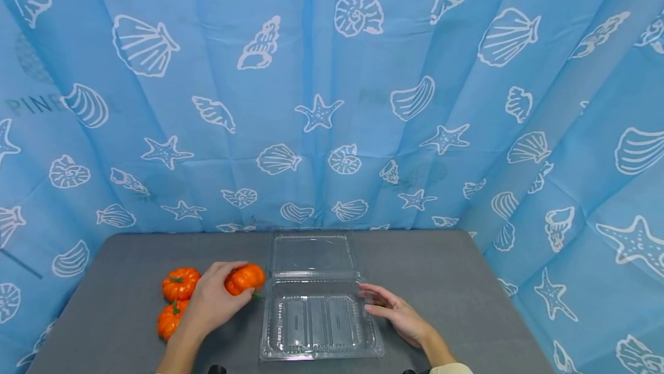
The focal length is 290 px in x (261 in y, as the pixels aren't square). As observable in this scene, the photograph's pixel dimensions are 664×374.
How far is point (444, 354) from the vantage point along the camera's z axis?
523 mm

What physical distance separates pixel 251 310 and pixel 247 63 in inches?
23.03

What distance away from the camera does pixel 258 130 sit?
1.904 feet

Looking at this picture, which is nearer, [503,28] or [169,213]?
[503,28]

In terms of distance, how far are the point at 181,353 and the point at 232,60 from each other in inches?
19.94

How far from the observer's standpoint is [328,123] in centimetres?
58.2

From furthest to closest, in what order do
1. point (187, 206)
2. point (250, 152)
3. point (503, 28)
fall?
point (187, 206) → point (250, 152) → point (503, 28)

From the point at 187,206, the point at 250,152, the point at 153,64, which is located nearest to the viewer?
the point at 153,64

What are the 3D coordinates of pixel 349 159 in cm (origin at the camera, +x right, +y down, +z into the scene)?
(3.7, -6.9, 66.2)

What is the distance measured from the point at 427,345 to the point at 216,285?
386 mm

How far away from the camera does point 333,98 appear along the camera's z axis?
54.7cm

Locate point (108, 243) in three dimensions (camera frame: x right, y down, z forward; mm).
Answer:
(-619, 174, 784)

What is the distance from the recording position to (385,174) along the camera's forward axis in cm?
69.9

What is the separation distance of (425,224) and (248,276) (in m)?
0.53

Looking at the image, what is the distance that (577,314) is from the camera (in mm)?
577

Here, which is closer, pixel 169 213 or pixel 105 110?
pixel 105 110

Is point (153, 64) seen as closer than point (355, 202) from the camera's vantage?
Yes

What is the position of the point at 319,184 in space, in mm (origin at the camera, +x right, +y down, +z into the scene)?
(-32, -8, 714)

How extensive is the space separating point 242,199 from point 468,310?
23.24 inches

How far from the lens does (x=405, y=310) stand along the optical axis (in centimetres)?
60.3

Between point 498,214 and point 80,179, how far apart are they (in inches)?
41.94

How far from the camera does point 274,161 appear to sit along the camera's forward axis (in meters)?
0.65

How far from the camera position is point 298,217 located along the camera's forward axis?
79.6cm
